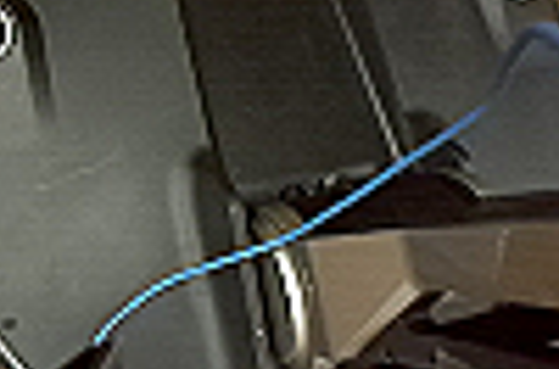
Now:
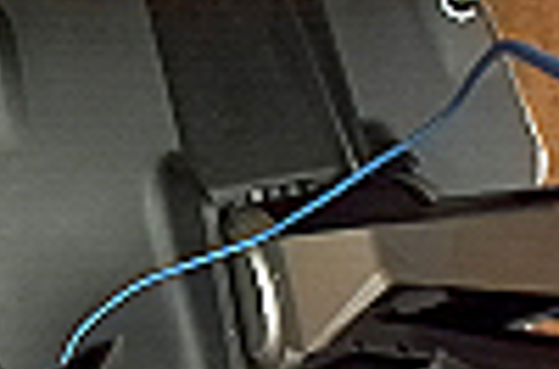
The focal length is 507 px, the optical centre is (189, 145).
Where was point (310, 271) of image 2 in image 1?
[338, 276]
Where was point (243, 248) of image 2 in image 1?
[270, 248]
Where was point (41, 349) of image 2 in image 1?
[66, 347]
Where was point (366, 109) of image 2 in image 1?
[410, 98]
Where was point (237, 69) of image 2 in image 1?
[271, 60]
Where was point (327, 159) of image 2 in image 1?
[367, 152]
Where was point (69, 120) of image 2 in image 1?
[95, 116]
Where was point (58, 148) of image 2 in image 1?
[84, 145]
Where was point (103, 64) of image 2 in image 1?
[129, 58]
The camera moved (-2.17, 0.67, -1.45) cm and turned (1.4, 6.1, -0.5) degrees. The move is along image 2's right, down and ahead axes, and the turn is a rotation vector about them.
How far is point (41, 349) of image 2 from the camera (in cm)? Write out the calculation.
In image 1: (66, 347)
Lens distortion: small
Corrected for the turn = (66, 347) rotated by (-1.4, -6.1, 0.5) degrees = (4, 367)
Shift in x = 4 - 41 = -37 px
Pixels from centre = 4 - 189 = -185 px
Depth = (focal length · move right - pixels from centre · move ahead) / shift = (507 · (-2.17) - (-185) · (-1.45)) / (-37) = (-1100.19 - 268.25) / (-37) = -1368.44 / (-37) = 37.0 cm
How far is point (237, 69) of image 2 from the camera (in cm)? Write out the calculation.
In image 1: (271, 60)
Lens distortion: small
Corrected for the turn = (271, 60) rotated by (-1.4, -6.1, 0.5) degrees = (217, 74)
Shift in x = 217 - 237 = -20 px
Pixels from centre = 217 - 189 = 28 px
Depth = (focal length · move right - pixels from centre · move ahead) / shift = (507 · (-2.17) - 28 · (-1.45)) / (-20) = (-1100.19 - (-40.6)) / (-20) = -1059.59 / (-20) = 53.0 cm
